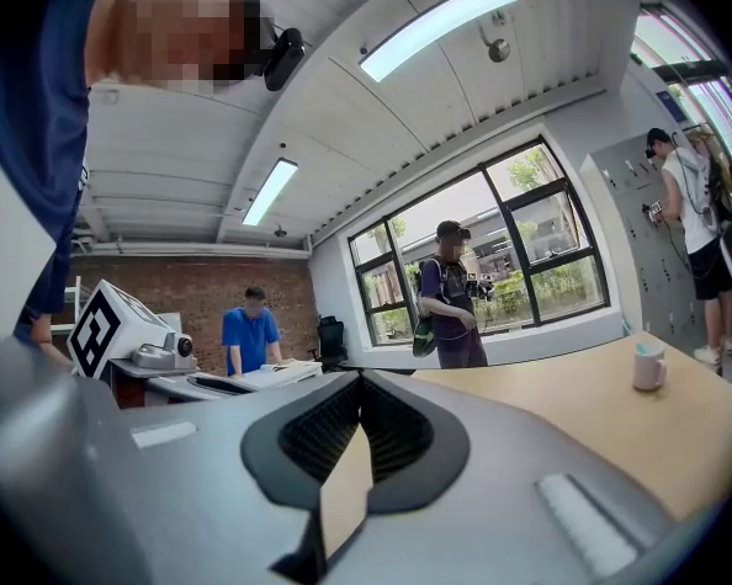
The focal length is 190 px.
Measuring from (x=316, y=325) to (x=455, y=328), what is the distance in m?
3.10

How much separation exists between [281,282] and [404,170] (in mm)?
2865

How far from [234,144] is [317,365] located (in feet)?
6.98

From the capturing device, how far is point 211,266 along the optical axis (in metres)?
2.41

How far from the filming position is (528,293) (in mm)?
1721

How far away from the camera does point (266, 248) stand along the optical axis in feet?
9.29

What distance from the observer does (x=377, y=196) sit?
8.156 ft

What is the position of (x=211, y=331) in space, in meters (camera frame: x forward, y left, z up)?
(2.261, 2.300, -0.632)

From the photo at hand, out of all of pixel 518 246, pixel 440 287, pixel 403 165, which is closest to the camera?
pixel 440 287

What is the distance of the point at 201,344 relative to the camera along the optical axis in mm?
2117

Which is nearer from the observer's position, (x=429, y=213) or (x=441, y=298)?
(x=441, y=298)

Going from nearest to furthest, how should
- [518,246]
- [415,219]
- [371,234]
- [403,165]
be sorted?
[518,246] < [403,165] < [415,219] < [371,234]

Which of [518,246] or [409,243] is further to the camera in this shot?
[409,243]

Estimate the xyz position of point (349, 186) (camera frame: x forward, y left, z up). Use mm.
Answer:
(2326, 233, 1481)

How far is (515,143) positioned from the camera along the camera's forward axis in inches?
56.67

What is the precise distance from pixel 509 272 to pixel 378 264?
1.93 metres

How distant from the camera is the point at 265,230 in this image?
2.87m

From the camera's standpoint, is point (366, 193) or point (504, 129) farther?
point (366, 193)

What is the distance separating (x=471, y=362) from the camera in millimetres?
1171

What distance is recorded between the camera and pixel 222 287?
98.56 inches

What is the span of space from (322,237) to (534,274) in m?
3.38

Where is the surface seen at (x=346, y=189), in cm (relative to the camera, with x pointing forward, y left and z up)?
(237.1, 27.2, 146.9)

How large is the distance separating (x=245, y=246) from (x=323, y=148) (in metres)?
1.94
